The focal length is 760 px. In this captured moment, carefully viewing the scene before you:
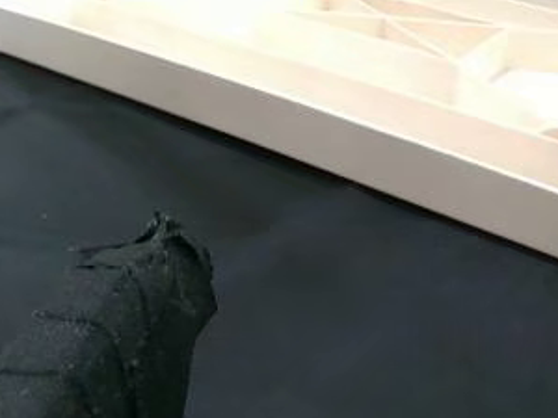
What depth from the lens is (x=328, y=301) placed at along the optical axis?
31.6 centimetres

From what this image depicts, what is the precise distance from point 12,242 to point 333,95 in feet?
0.608

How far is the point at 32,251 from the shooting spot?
1.134ft

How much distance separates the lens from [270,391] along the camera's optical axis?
0.273 metres

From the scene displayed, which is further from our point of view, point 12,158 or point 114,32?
point 114,32

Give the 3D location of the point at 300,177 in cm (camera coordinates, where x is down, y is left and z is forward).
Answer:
(-1.7, -1.3, 40.6)

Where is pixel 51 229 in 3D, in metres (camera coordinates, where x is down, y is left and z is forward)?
(0.009, 0.101, 0.361)

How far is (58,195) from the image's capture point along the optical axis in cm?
38.4

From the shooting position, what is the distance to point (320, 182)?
1.320 feet

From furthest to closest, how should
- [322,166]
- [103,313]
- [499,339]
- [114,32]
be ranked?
[114,32] → [322,166] → [499,339] → [103,313]

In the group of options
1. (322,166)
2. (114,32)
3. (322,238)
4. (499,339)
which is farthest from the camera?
(114,32)

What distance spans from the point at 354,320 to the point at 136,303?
229 mm

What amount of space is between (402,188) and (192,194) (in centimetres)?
10.6

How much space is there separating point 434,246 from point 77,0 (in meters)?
0.336

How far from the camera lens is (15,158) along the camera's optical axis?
0.416m

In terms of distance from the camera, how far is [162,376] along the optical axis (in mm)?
88

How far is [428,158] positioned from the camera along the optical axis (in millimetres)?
363

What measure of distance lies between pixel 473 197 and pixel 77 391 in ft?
1.005

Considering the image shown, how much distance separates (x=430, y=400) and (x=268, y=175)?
6.91 inches

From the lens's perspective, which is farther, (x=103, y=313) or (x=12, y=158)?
(x=12, y=158)

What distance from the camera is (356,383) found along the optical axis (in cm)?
27.5

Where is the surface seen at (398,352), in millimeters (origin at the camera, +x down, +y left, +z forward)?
(55, -47, 289)

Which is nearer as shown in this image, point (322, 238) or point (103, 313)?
point (103, 313)
